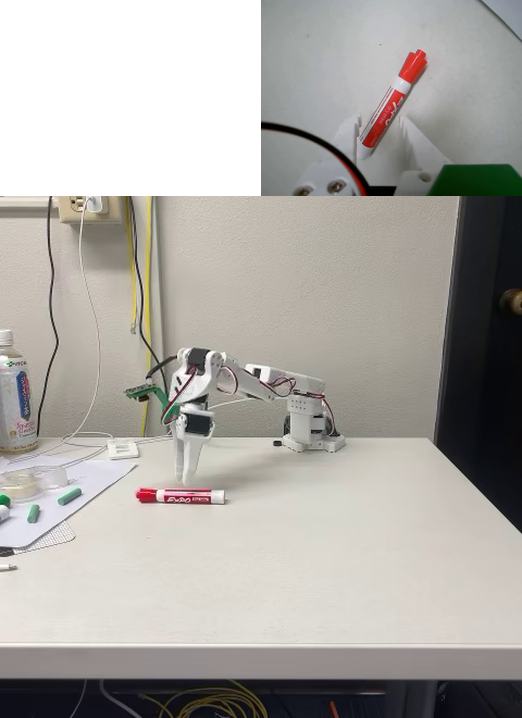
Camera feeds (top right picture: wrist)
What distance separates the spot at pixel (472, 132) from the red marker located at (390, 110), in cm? Approx. 8.5 cm.
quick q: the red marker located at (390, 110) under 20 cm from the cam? Yes.
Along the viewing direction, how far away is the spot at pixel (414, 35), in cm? Approx. 12.6 cm.
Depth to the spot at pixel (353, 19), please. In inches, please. Approx. 5.1 in.
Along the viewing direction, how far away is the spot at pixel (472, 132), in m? Approx. 0.141 m.
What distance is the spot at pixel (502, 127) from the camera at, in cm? Approx. 13.6 cm.
